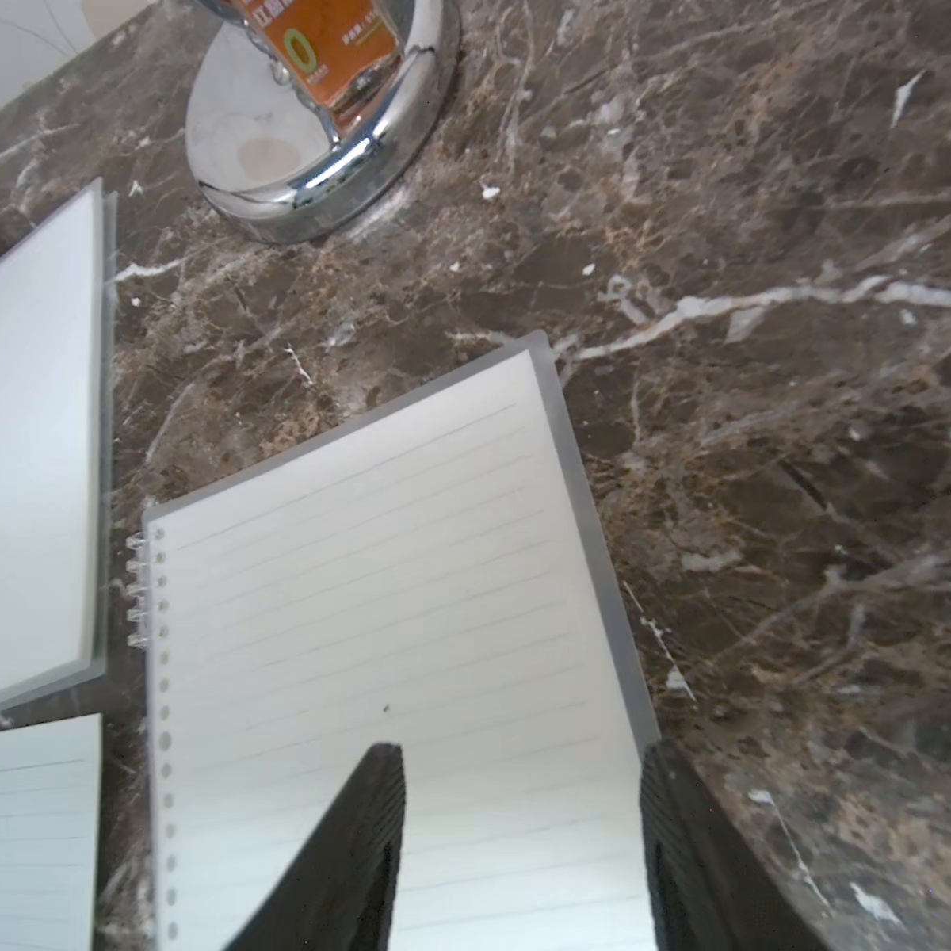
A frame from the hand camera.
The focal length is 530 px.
are my fingertips right of the large notebook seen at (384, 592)?
(1) Yes
(2) No
Answer:
(1) Yes
Advancing 5cm: do the gripper fingertips stop short of the large notebook?
(1) No
(2) Yes
Answer:
(2) Yes
